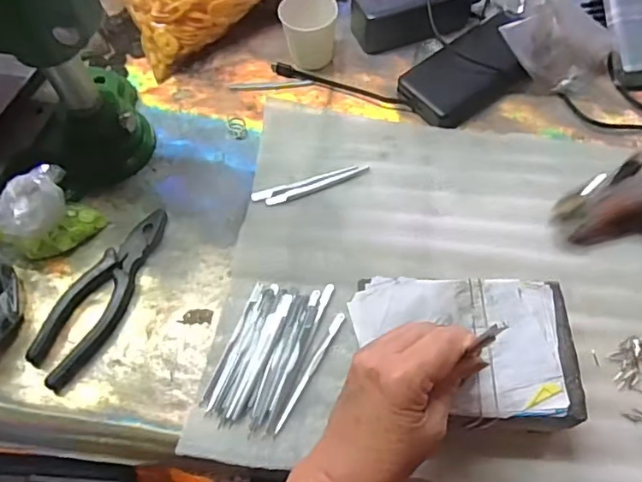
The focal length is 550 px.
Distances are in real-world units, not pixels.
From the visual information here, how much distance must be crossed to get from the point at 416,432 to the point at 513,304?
5.85 inches

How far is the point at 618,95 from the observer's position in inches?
22.24

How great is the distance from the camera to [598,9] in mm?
598

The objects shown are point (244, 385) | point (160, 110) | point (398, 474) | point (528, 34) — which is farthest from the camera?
point (160, 110)

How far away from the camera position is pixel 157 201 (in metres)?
0.522

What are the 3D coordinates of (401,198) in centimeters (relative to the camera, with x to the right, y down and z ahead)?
(7.6, -4.1, 51.2)

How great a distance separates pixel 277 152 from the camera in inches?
21.25

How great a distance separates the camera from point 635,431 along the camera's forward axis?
0.410 metres

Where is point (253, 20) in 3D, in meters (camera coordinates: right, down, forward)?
(-0.077, -0.257, 0.631)

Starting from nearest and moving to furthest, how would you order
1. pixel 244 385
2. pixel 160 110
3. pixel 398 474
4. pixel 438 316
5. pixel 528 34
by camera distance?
pixel 398 474
pixel 438 316
pixel 244 385
pixel 528 34
pixel 160 110

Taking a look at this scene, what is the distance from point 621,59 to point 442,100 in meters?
0.200

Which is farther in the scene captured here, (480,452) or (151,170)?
(151,170)

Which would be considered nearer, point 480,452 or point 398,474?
point 398,474

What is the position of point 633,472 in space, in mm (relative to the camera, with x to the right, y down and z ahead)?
(228, 168, 396)

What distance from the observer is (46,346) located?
46.0cm

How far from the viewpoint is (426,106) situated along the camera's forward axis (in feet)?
1.805

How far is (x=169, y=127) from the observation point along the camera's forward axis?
1.861 feet

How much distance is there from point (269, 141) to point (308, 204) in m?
0.085

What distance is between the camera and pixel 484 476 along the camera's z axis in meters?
0.394

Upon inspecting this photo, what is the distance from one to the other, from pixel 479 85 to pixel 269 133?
0.220 metres

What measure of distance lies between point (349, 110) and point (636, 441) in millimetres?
387

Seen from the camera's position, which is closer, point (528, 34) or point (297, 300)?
point (297, 300)

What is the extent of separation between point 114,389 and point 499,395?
29.2 cm
